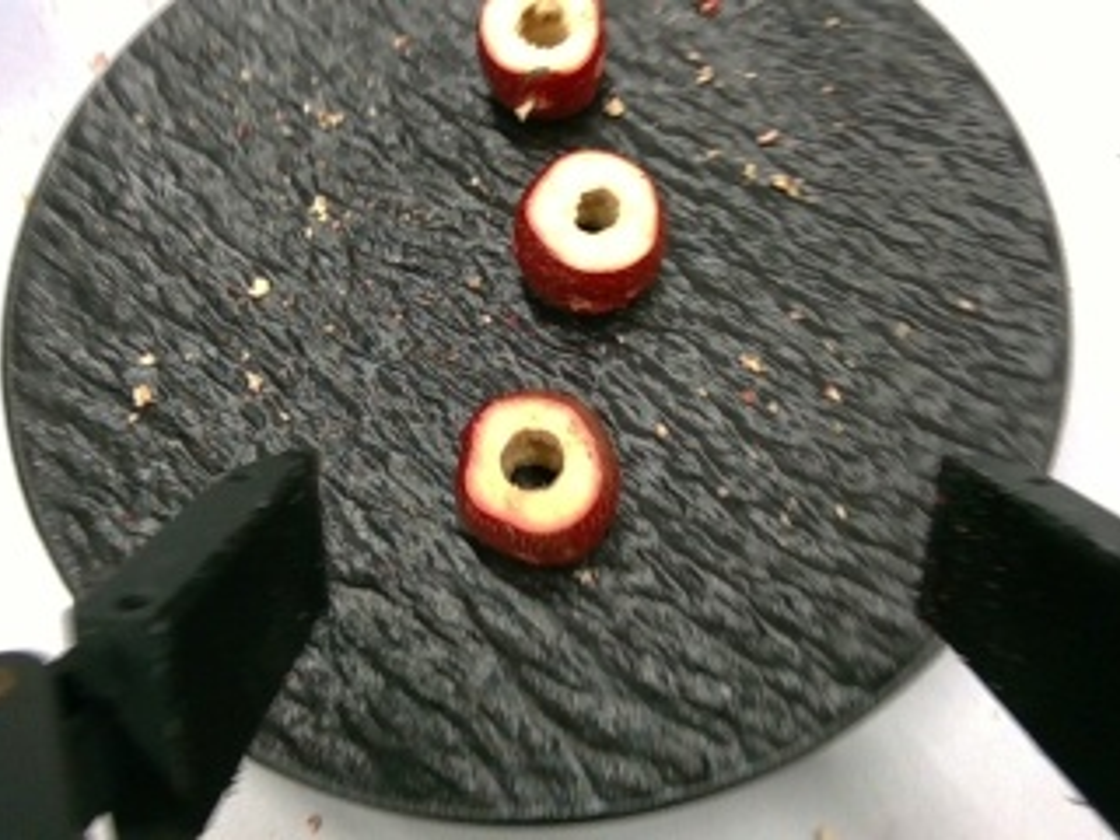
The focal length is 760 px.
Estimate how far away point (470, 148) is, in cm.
17.6
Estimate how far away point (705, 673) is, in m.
0.128
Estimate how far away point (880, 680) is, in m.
0.123
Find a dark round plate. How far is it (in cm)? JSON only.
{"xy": [292, 152], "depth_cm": 17.4}
